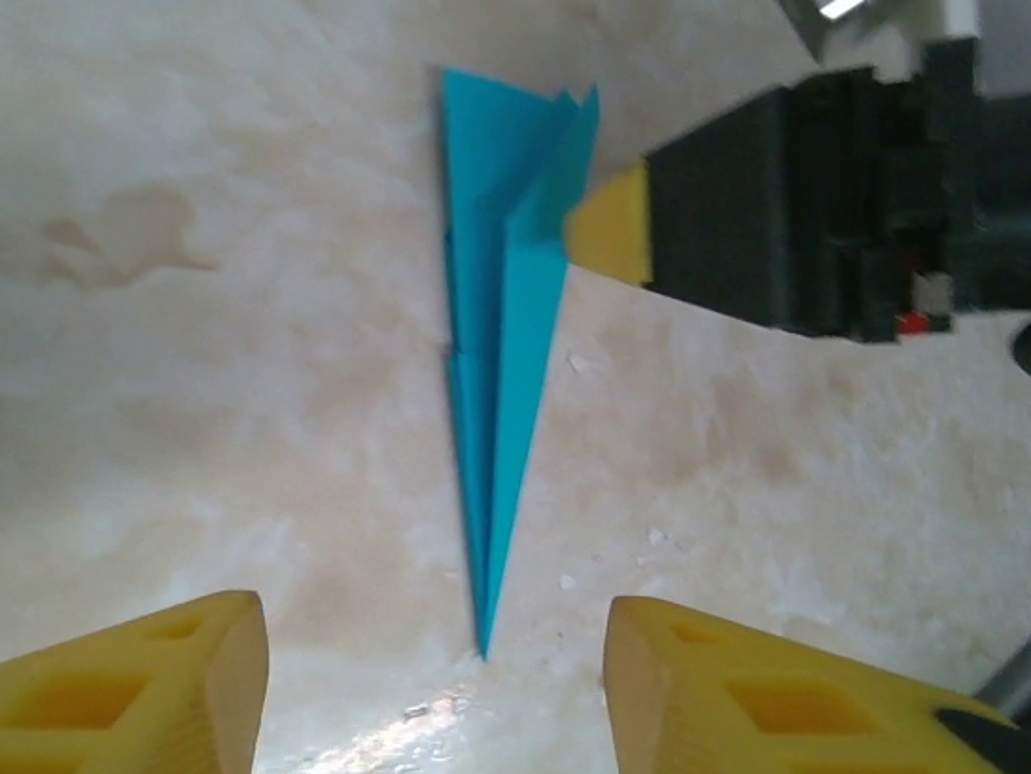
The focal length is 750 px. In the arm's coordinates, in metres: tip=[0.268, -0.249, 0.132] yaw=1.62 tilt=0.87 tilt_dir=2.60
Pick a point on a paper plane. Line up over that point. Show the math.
Paper plane: pixel (500, 411)
Spot straight below the gripper: (178, 581)
Offset right in the image ≈ 0.097 m
Offset up in the image ≈ 0.051 m
Image right, in the arm's axes = (cos(yaw), sin(yaw)) = (cos(1.62), sin(1.62)) = (-0.049, 0.999)
Image up, in the arm's axes = (-sin(yaw), cos(yaw)) = (-0.999, -0.049)
Move = offset right * image right + offset up * image up = 0.097 * (-0.049, 0.999) + 0.051 * (-0.999, -0.049) = (-0.056, 0.094) m
Goal = tip + move = (0.268, -0.249) + (-0.056, 0.094) = (0.212, -0.155) m
Length of the move = sqrt((-0.056)^2 + 0.094^2) = 0.109 m
Lined up to begin with (within 0.02 m)? 0.109 >= 0.02, so no
